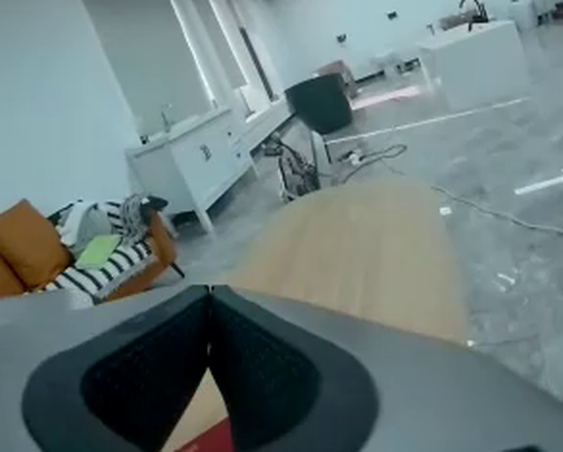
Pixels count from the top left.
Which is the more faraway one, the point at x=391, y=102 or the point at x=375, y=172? The point at x=391, y=102
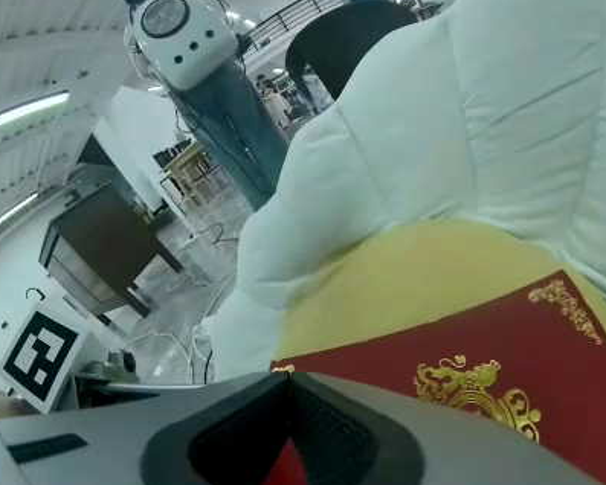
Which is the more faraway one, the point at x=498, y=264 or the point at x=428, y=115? The point at x=428, y=115
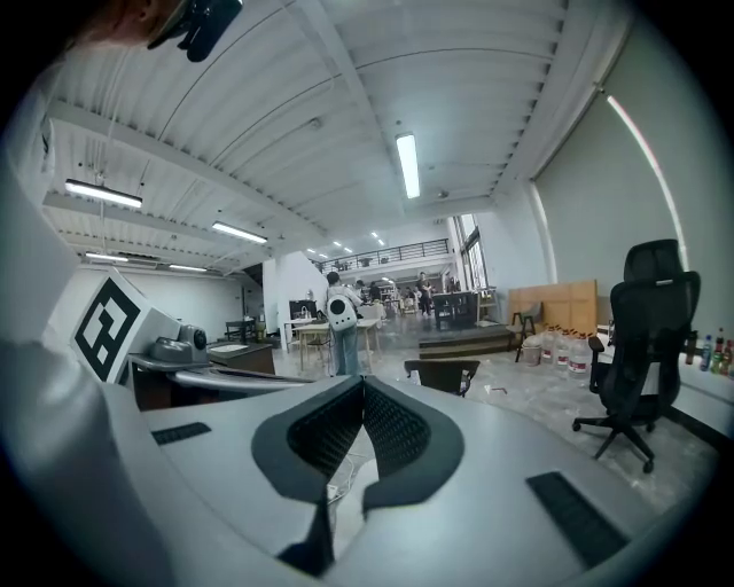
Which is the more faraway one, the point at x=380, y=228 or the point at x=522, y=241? The point at x=380, y=228
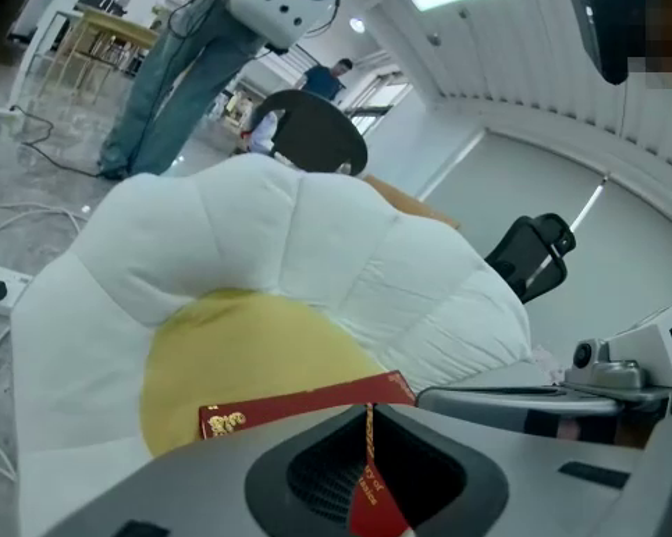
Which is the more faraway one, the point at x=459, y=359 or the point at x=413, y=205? The point at x=413, y=205
